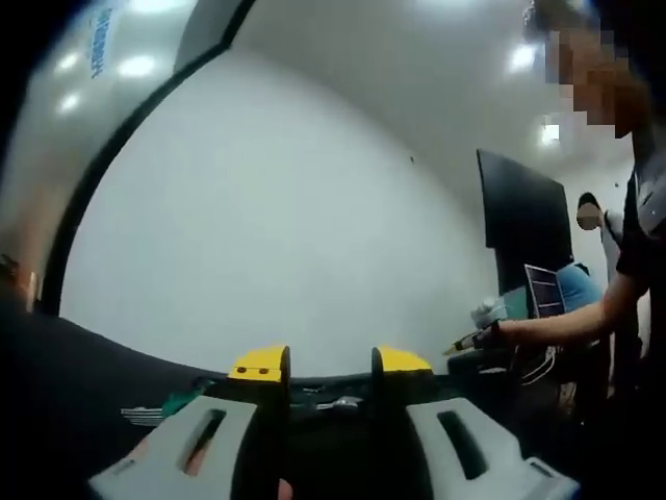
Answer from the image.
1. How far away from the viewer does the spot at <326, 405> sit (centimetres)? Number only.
26.4
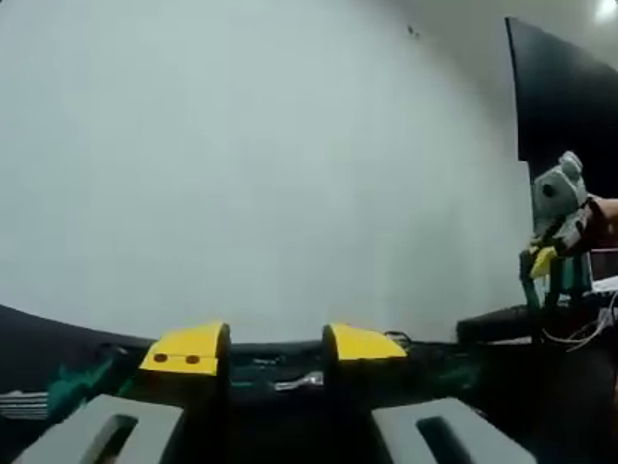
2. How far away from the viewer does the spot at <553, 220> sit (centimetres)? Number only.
36.7
